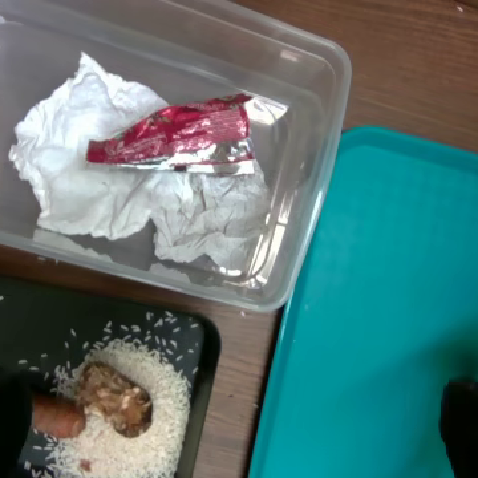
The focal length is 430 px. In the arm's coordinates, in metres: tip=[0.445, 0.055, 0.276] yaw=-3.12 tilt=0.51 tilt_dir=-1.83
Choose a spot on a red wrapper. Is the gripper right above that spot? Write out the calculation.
Red wrapper: at (190, 138)
Going straight down, the gripper lands at: (190, 298)
Offset right in the image ≈ -0.001 m
Offset up in the image ≈ 0.117 m
Image right, in the arm's axes = (cos(yaw), sin(yaw)) = (cos(-3.12), sin(-3.12)) = (-1.000, -0.022)
Image up, in the arm's axes = (-sin(yaw), cos(yaw)) = (0.022, -1.000)
Move = offset right × image right + offset up × image up = -0.001 × (-1.000, -0.022) + 0.117 × (0.022, -1.000) = (0.004, -0.117) m
New position = tip + move = (0.445, 0.055) + (0.004, -0.117) = (0.449, -0.062) m
Length of the move = √(0.004² + (-0.117)²) = 0.117 m
Lined up (within 0.02 m)? 0.117 ≥ 0.02, so no
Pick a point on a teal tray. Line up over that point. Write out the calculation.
Teal tray: at (453, 286)
Going straight down, the gripper lands at: (190, 298)
Offset right in the image ≈ 0.249 m
Offset up in the image ≈ 0.002 m
Image right, in the arm's axes = (cos(yaw), sin(yaw)) = (cos(-3.12), sin(-3.12)) = (-1.000, -0.022)
Image up, in the arm's axes = (-sin(yaw), cos(yaw)) = (0.022, -1.000)
Move = offset right × image right + offset up × image up = 0.249 × (-1.000, -0.022) + 0.002 × (0.022, -1.000) = (-0.249, -0.007) m
New position = tip + move = (0.445, 0.055) + (-0.249, -0.007) = (0.196, 0.048) m
Length of the move = √((-0.249)² + (-0.007)²) = 0.249 m
Lined up already (within 0.02 m)? 0.249 ≥ 0.02, so no
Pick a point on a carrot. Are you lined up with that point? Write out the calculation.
Carrot: at (57, 416)
Going straight down, the gripper lands at: (190, 298)
Offset right in the image ≈ -0.101 m
Offset up in the image ≈ -0.100 m
Image right, in the arm's axes = (cos(yaw), sin(yaw)) = (cos(-3.12), sin(-3.12)) = (-1.000, -0.022)
Image up, in the arm's axes = (-sin(yaw), cos(yaw)) = (0.022, -1.000)
Move = offset right × image right + offset up × image up = -0.101 × (-1.000, -0.022) + (-0.100) × (0.022, -1.000) = (0.099, 0.102) m
New position = tip + move = (0.445, 0.055) + (0.099, 0.102) = (0.544, 0.157) m
Length of the move = √(0.099² + 0.102²) = 0.142 m
Lined up (within 0.02 m)? 0.142 ≥ 0.02, so no
